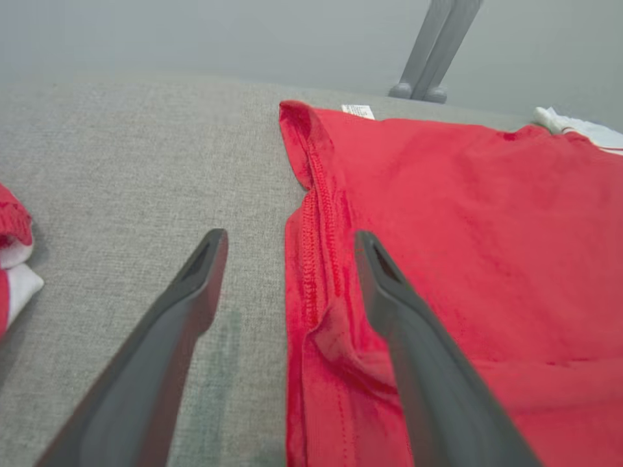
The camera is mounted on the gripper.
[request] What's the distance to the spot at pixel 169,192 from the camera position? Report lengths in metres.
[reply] About 0.18 metres.
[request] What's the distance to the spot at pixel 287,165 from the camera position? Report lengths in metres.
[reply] About 0.21 metres.
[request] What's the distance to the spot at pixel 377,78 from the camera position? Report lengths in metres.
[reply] About 0.57 metres.
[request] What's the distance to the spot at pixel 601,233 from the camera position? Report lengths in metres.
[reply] About 0.22 metres.
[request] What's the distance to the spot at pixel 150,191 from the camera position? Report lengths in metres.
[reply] About 0.18 metres.
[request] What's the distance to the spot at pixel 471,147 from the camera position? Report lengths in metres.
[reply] About 0.25 metres.
